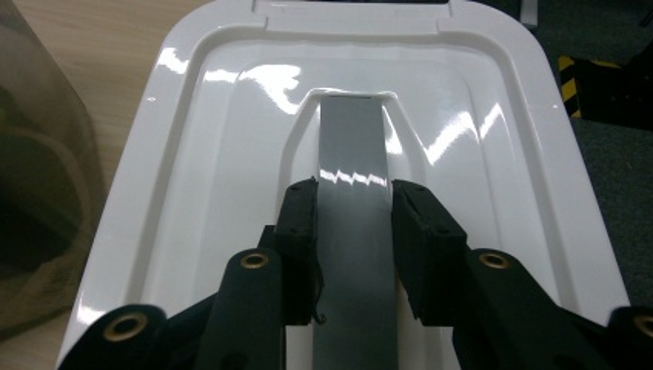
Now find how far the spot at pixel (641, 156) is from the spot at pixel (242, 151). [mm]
1410

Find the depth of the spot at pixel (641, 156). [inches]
42.8

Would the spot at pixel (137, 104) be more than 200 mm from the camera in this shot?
Yes

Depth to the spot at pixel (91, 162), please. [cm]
25.0

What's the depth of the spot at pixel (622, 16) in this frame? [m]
1.504

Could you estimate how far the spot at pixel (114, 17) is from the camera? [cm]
38.2

